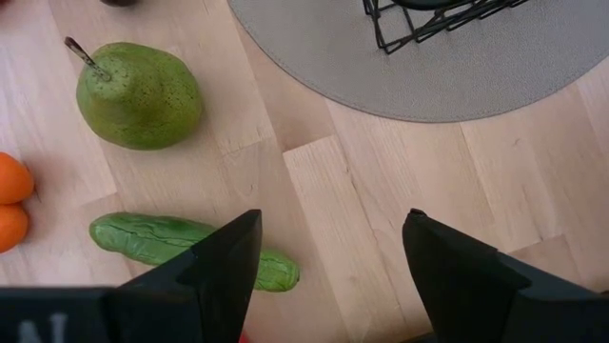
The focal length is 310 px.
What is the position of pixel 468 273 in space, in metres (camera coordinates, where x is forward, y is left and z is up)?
(0.070, -0.038, -0.023)

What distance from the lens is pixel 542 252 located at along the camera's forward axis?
24.8 cm

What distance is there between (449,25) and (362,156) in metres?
0.13

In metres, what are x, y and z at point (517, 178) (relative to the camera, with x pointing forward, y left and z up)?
(0.247, -0.173, -0.005)

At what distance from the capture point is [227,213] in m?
0.26

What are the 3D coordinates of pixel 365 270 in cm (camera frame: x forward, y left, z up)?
(25.3, -5.1, -8.0)

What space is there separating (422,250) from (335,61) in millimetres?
194

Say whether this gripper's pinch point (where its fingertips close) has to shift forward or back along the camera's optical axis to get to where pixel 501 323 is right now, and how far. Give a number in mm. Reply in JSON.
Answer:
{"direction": "back", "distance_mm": 48}

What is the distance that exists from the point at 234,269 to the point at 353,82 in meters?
0.21

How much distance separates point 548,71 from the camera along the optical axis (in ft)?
0.80

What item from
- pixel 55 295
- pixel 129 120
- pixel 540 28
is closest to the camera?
pixel 55 295

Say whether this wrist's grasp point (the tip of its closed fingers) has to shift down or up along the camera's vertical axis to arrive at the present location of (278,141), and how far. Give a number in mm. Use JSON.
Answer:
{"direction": "up", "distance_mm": 44}

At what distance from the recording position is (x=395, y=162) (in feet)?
0.82

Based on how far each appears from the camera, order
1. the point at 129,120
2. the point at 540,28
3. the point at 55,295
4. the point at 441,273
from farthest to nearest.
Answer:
the point at 540,28 > the point at 129,120 > the point at 441,273 > the point at 55,295

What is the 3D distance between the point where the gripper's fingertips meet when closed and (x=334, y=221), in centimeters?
14.6

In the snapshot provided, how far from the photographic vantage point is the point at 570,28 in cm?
24.3

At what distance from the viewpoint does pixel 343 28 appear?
0.25 m

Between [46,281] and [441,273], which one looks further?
[46,281]

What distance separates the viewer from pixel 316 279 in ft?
0.84

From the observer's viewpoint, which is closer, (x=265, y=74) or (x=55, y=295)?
(x=55, y=295)

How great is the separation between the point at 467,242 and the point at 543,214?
0.742 ft

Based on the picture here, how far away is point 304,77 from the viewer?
9.84 inches

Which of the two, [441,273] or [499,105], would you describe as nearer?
[441,273]

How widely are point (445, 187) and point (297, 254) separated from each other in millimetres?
132

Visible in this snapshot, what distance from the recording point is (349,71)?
0.816 ft

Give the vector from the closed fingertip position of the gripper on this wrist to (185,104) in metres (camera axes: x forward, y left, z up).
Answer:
(0.102, 0.091, 0.065)

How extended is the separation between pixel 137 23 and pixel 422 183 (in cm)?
26.9
